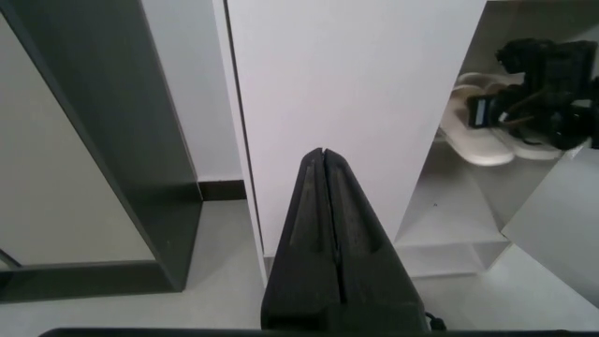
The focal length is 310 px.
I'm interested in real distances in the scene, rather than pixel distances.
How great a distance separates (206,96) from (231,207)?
32.2 centimetres

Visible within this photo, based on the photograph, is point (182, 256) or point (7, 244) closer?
point (7, 244)

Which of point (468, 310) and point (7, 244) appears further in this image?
point (468, 310)

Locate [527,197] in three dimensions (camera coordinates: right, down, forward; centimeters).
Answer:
(42.1, 4.8, 56.2)

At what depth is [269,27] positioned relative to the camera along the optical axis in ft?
1.029

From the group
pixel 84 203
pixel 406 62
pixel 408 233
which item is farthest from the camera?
pixel 408 233

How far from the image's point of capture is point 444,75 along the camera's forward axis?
0.366 metres

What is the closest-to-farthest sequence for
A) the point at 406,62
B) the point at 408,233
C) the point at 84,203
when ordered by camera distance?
the point at 406,62
the point at 84,203
the point at 408,233

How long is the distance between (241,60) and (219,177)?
532 millimetres

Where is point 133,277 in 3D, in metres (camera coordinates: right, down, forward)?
(-0.370, 0.235, 0.675)

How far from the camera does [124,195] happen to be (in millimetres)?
461

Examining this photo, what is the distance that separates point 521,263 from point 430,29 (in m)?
0.677

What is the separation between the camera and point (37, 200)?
450 millimetres

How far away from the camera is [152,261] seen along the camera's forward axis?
0.586 metres

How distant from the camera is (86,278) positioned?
671 mm

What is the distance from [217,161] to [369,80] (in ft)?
1.722

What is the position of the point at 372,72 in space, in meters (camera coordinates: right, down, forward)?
(0.084, -0.116, 0.357)

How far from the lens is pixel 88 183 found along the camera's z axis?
437mm

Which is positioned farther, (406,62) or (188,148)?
(188,148)

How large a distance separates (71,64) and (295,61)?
0.876ft

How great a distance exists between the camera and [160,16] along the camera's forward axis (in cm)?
55.0

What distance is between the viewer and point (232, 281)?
0.697 meters

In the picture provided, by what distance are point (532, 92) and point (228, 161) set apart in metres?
0.632
